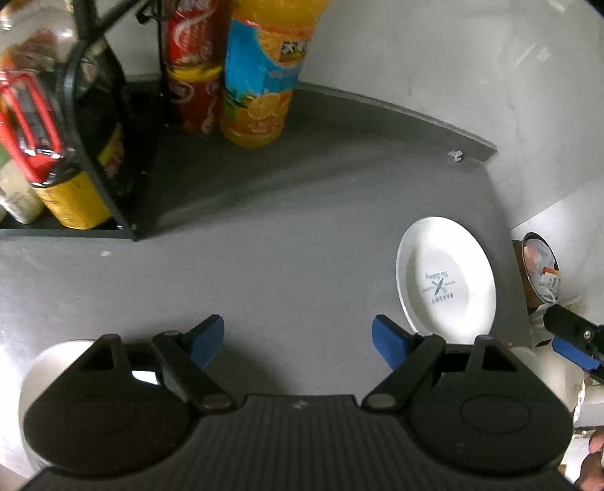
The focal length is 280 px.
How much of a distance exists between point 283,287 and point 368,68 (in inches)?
11.73

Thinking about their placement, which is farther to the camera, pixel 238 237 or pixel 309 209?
pixel 309 209

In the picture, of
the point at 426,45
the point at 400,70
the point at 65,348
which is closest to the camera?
the point at 65,348

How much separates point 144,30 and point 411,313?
43.9 centimetres

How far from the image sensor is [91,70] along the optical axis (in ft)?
0.442

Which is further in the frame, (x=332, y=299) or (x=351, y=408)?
(x=332, y=299)

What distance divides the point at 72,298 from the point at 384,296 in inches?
13.20

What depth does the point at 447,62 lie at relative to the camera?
285mm

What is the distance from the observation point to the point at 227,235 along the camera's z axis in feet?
0.927

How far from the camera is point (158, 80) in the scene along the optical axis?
0.901 feet

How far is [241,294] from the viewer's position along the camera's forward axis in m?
0.265

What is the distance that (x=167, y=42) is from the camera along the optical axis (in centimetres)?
19.8

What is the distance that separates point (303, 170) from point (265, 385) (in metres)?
0.245

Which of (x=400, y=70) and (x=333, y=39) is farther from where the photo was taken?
(x=400, y=70)

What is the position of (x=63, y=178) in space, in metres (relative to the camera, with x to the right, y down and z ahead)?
(-0.178, -0.055, 0.155)

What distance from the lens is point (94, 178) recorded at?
154mm

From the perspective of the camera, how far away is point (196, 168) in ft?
0.990

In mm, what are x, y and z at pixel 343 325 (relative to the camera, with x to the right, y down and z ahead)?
(46, 76, 279)

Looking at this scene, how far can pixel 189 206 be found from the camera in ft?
0.929

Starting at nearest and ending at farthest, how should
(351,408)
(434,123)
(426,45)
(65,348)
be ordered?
(351,408) < (65,348) < (426,45) < (434,123)

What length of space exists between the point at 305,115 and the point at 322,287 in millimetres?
242

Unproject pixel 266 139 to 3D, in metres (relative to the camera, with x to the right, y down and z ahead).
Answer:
(-0.038, -0.133, 0.320)

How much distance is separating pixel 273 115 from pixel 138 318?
24.9cm
